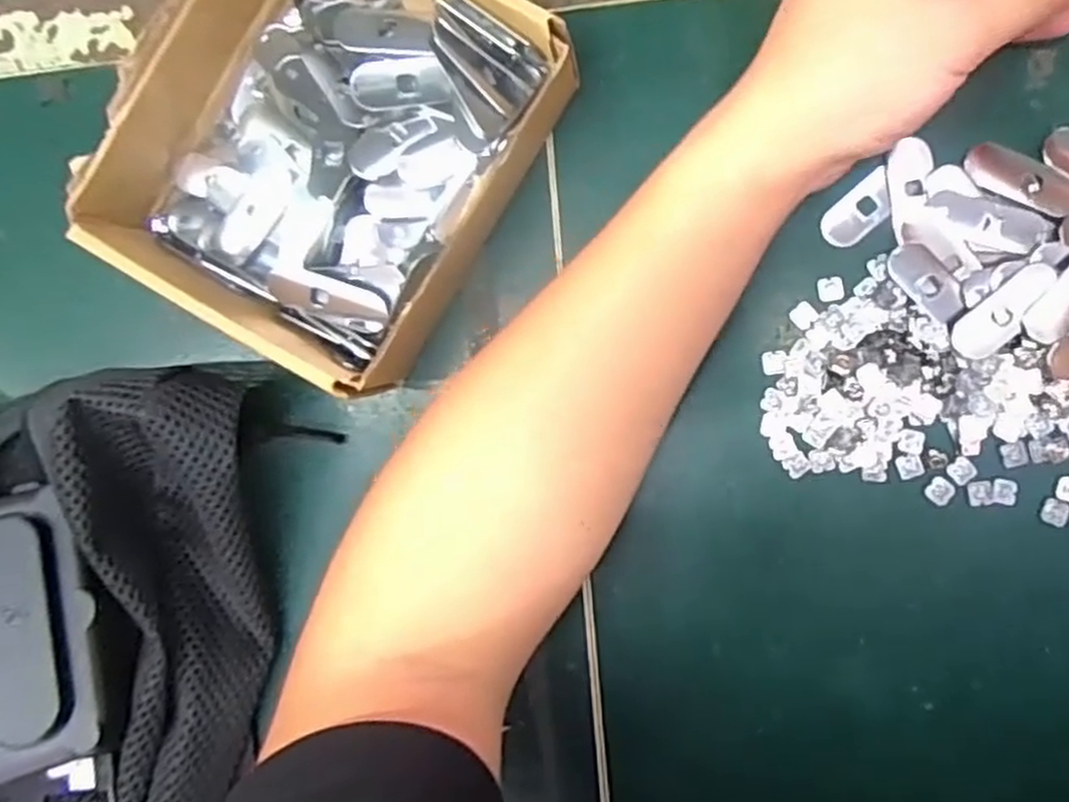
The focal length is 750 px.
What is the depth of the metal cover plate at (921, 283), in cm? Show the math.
Edge pixels: (895, 248), (959, 316)
Actual span ~ 4.0 cm
Span in the image = sqrt((959 - 895)**2 + (316 - 248)**2) = 93 px
Depth = focal length * actual span / span in the image = 750 * 4.0 / 93 = 32.3 cm
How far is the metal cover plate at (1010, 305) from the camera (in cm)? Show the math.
Edge pixels: (956, 352), (1056, 271)
Actual span ~ 5.4 cm
Span in the image = sqrt((1056 - 956)**2 + (352 - 271)**2) = 129 px
Depth = focal length * actual span / span in the image = 750 * 5.4 / 129 = 31.4 cm
